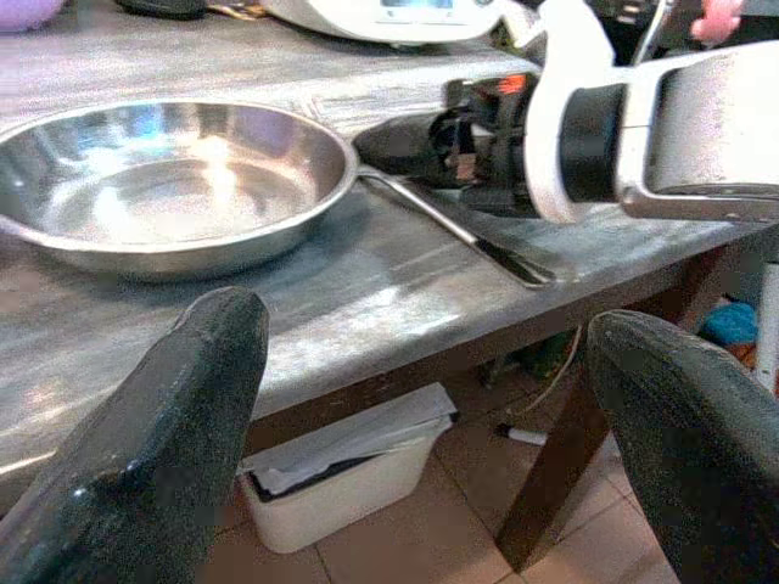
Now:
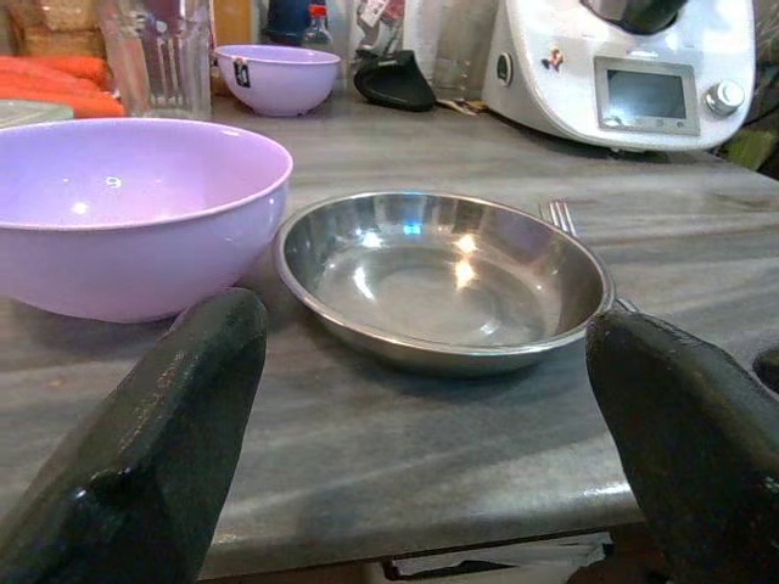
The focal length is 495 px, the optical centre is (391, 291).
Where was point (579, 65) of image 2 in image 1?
out of view
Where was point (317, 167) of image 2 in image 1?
[52, 89]
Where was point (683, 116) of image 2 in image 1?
[450, 5]
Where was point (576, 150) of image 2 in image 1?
[359, 49]
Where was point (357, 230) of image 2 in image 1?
[87, 152]
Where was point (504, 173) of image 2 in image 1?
[280, 77]
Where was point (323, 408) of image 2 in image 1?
[53, 338]
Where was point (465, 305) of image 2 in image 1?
[225, 209]
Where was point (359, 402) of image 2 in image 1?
[98, 324]
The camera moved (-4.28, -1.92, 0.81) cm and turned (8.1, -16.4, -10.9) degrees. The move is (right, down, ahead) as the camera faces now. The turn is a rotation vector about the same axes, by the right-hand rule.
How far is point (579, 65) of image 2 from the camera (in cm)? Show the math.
Match in image 1: out of view, so can't triangulate
Depth by eye ≈ 52.5 cm
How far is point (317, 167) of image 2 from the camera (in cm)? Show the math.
Match in image 1: (52, 89)
Lens distortion: small
Without the rotation = (52, 89) rotated by (-8.1, 16.4, 10.9) degrees = (269, 148)
Disparity in x = 269 − 317 = -48 px
Pixels from centre = 269 − 391 = -122 px
Depth = (focal length × move right − pixels from centre × move ahead) / disparity = (495 × (-4.28) − (-122) × 0.81) / (-48) = (-2118.6 − (-98.82)) / (-48) = -2019.78 / (-48) = 42.1 cm
